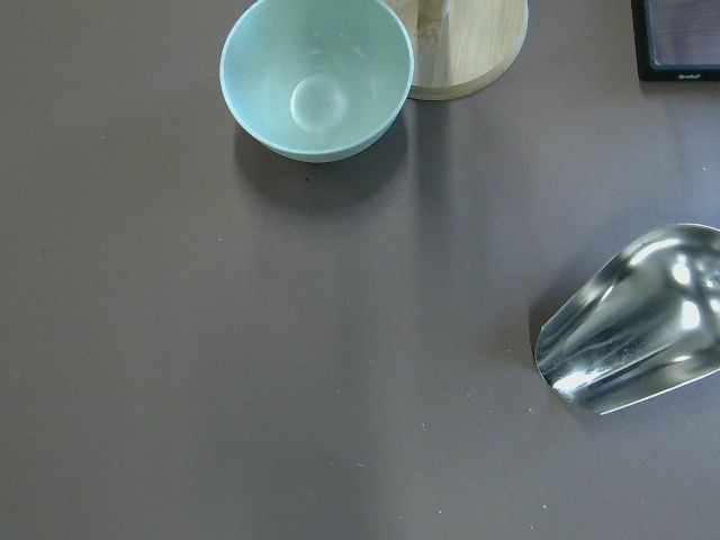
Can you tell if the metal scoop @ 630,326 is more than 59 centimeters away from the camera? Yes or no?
No
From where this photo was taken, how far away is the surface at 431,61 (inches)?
It's about 16.2 inches away.
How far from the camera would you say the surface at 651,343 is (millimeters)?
About 347 millimeters from the camera.
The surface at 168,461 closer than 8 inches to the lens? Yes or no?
No
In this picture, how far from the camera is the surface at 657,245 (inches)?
13.7 inches or so.
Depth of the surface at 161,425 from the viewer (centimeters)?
37.1 centimeters from the camera.
